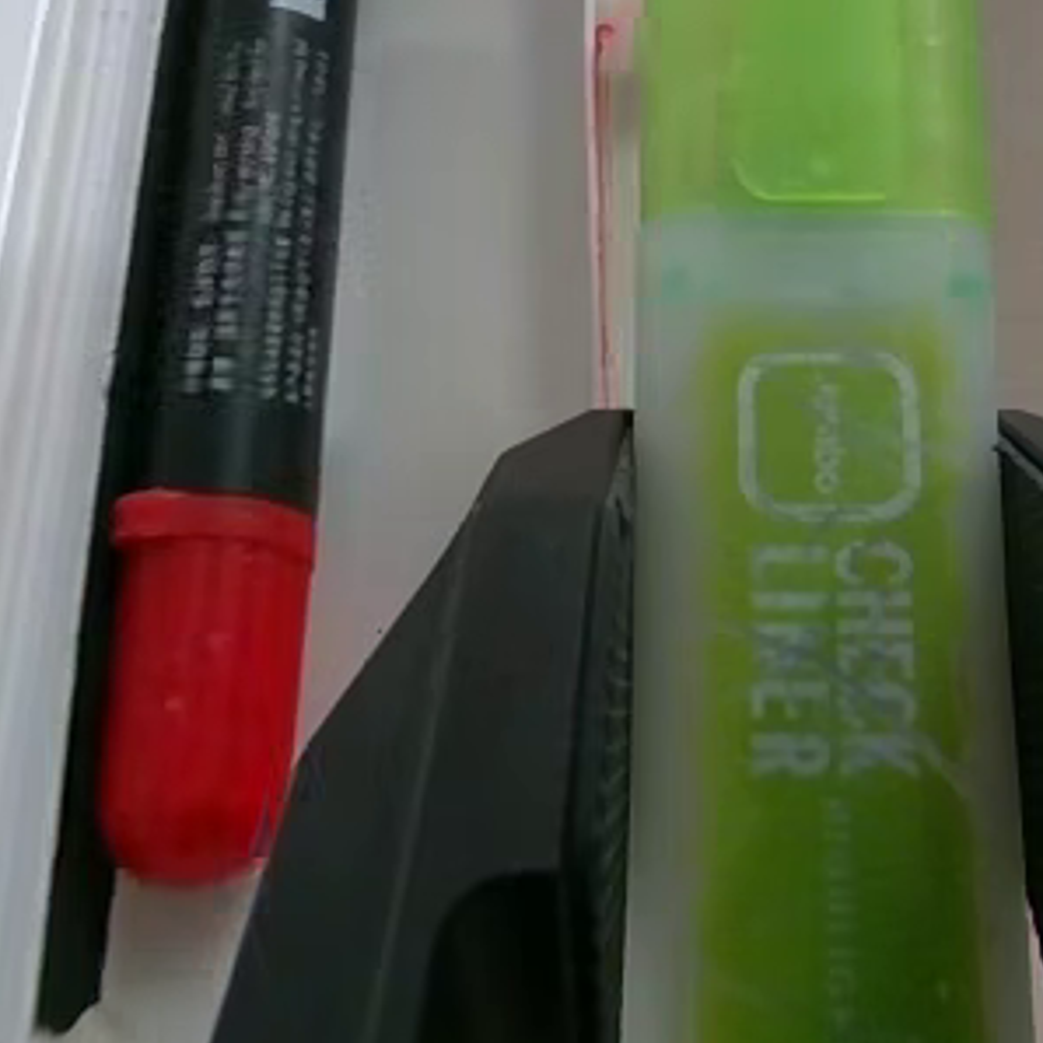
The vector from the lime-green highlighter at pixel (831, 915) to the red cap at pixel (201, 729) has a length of 3 inches.
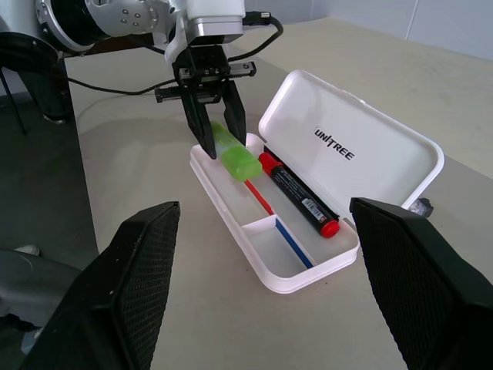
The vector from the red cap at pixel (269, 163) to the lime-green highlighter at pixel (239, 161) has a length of 3 inches.
